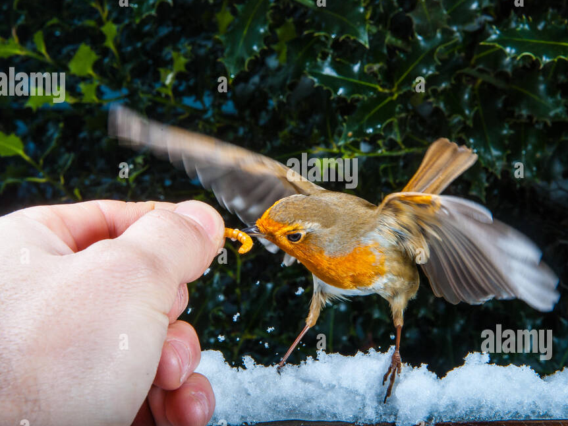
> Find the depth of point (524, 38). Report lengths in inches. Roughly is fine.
14 inches
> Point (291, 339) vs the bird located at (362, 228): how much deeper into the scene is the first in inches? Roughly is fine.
4 inches
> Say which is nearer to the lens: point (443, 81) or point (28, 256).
point (28, 256)
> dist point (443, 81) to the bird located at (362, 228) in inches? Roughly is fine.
4 inches
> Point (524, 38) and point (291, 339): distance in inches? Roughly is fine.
7 inches
